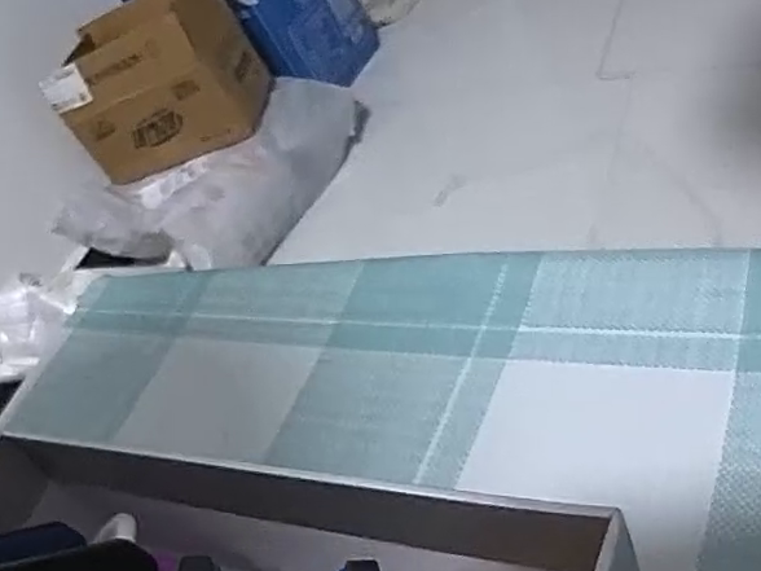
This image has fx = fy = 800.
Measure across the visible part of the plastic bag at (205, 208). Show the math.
Actual size ≈ 40.6 cm
Edges: (123, 256), (357, 121)
Apparent size = √((357 - 123)² + (256 - 121)²) = 270 px
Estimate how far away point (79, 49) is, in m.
1.151
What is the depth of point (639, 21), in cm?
104.1
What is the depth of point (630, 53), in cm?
100.1
